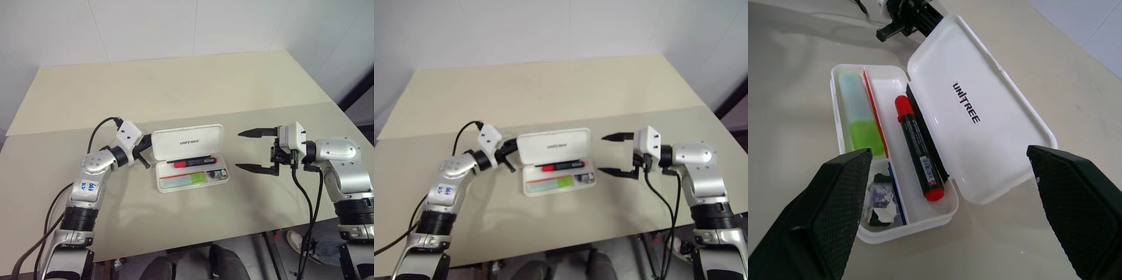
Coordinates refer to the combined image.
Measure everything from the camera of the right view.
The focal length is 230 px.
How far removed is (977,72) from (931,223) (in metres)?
0.14

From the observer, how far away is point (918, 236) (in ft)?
0.60

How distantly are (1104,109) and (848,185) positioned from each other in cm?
54.6

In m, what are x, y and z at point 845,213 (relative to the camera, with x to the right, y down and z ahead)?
(-0.027, 0.023, 0.072)

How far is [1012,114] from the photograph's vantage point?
18.7cm

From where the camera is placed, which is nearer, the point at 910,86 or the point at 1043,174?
the point at 1043,174

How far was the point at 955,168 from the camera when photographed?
22.5cm

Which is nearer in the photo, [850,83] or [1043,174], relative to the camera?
[1043,174]

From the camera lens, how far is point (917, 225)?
18.3 cm

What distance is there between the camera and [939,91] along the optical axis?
25.9 centimetres

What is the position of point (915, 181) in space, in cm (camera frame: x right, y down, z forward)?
(-1.6, 3.9, 22.0)

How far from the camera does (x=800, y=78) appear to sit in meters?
0.27

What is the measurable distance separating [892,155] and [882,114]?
0.06 m

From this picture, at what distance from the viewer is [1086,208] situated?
0.213 ft

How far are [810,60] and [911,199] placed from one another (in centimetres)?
23.2

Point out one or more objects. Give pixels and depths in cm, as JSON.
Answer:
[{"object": "thin red stick", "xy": [878, 119], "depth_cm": 24.8}]

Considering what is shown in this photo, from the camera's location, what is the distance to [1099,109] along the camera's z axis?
453 mm

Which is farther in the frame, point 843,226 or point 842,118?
point 842,118
